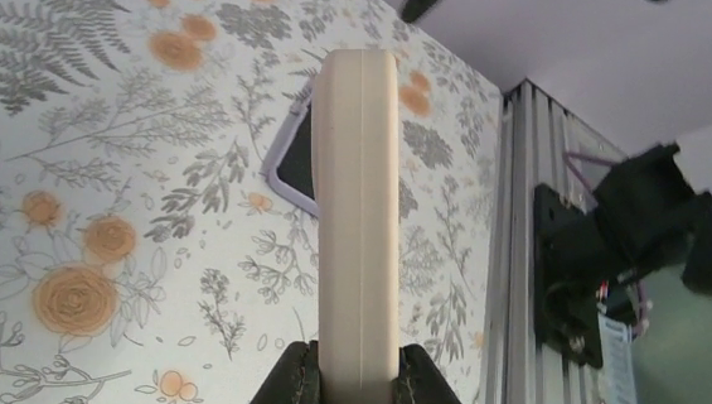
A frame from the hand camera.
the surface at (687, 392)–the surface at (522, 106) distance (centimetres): 37.0
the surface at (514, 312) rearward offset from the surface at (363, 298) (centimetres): 38.9
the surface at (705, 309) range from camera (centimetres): 66.1
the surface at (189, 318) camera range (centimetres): 30.9
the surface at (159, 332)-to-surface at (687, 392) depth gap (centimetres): 24.7
